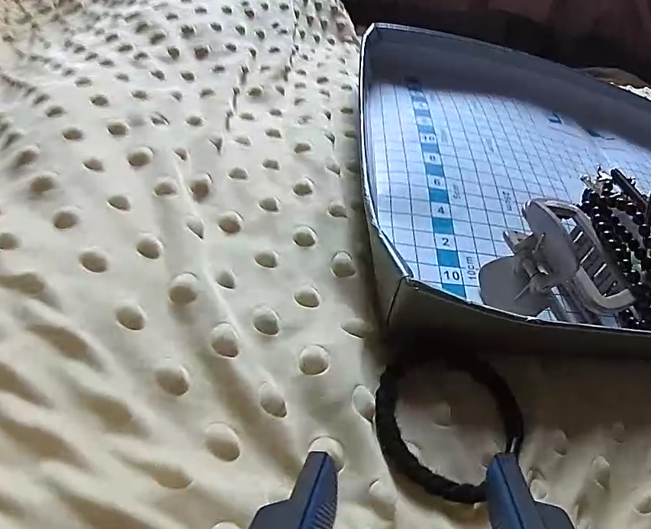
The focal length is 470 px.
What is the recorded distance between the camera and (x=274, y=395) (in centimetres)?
13.1

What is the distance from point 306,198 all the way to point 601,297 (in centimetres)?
12.9

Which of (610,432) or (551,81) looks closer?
(610,432)

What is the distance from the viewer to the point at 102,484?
8.6 cm

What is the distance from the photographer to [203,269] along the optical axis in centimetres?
15.3

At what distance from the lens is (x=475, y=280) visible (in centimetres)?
19.5

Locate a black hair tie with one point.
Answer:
[386, 427]

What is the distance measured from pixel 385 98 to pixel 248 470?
0.244 metres

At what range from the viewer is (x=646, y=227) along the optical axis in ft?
0.575

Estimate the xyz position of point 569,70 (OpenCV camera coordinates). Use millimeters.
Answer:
(184, -165, 318)

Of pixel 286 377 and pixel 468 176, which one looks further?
pixel 468 176

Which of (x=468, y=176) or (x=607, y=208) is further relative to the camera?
(x=468, y=176)

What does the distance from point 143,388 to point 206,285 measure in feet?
0.146

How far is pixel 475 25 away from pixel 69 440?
1120 mm

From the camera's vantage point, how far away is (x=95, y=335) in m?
0.114

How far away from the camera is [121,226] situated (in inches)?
5.77

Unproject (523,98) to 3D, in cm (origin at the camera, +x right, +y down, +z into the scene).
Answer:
(14.2, -13.2, 32.1)

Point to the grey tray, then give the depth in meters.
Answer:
(610, 343), 0.152 meters

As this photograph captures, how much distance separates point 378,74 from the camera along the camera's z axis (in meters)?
0.308
